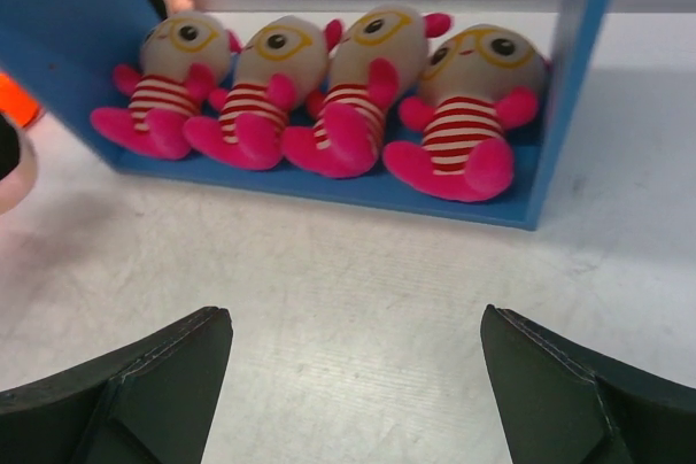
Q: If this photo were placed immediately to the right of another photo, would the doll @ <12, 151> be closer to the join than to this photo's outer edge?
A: yes
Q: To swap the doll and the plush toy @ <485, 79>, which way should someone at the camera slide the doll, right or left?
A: right
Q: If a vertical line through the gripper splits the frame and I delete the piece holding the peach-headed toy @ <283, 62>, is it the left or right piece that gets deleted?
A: left
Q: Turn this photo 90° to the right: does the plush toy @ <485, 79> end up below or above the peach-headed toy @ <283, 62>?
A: below
